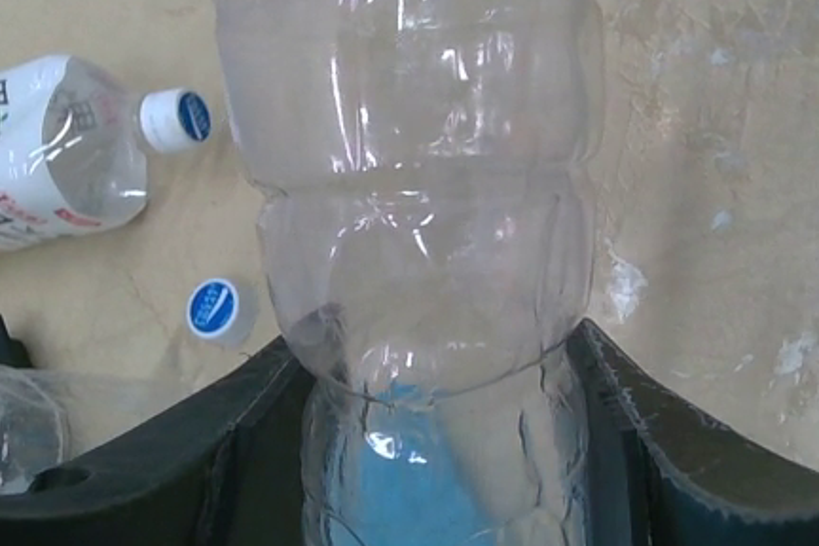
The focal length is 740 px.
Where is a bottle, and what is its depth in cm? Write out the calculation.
Location: (12, 160)
Endpoints: (15, 67), (53, 237)
Apparent size = √((53 - 15)² + (237 - 67)²) = 174 px
Actual size ≈ 8.6 cm
Depth = focal length · actual size / apparent size = 740 · 8.6 / 174 = 36.6 cm
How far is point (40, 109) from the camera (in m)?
0.346
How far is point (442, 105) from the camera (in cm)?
8.7
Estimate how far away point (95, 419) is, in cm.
35.9
